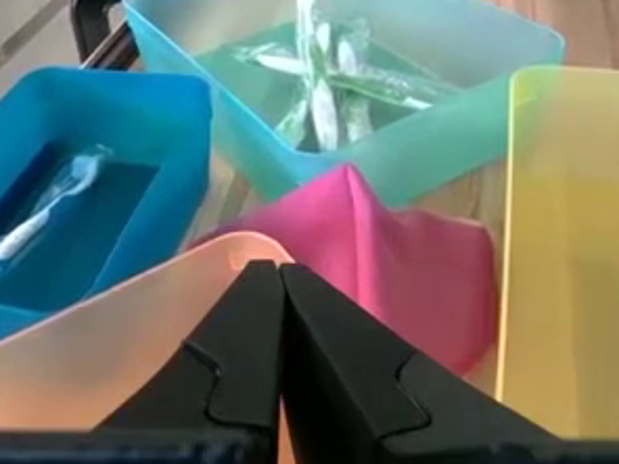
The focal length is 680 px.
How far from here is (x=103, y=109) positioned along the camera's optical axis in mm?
416

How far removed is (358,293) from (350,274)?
0.043 feet

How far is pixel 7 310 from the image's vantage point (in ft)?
0.871

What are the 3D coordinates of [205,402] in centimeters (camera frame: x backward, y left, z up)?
(-6.3, 1.0, -1.6)

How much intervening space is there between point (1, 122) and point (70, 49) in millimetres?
2195

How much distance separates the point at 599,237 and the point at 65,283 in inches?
11.15

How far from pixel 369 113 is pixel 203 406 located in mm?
407

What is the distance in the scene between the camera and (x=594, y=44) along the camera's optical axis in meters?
0.526

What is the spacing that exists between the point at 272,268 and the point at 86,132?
363 mm

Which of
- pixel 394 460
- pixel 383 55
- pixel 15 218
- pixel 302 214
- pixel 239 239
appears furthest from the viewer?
pixel 383 55

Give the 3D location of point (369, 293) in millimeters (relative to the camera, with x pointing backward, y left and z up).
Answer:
(-297, -24, -26)

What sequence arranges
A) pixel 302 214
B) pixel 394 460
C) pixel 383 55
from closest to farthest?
pixel 394 460, pixel 302 214, pixel 383 55

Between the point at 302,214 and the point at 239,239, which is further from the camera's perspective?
the point at 302,214

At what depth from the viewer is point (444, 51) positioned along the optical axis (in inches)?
19.06

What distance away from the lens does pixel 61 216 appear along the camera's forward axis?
1.208 ft

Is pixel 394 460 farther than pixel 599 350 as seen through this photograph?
No

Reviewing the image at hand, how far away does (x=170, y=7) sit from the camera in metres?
0.504

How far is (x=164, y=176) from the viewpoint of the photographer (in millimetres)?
341

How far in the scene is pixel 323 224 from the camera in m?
0.327

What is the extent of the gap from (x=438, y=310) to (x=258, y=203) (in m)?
0.137

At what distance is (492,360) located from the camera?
1.056 feet

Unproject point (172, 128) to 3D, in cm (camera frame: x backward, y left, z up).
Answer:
(-41.1, 8.6, 6.4)

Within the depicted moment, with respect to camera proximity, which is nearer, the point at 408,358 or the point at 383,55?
the point at 408,358
